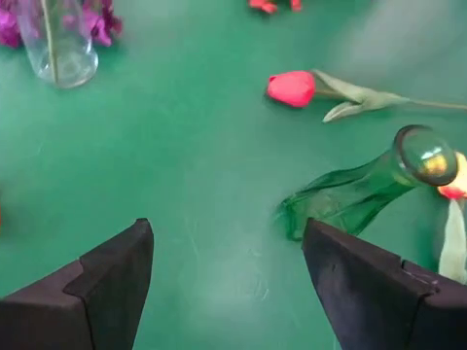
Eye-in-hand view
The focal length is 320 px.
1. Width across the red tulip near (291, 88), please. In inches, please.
1.8 inches
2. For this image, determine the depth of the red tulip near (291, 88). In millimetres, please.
307 millimetres
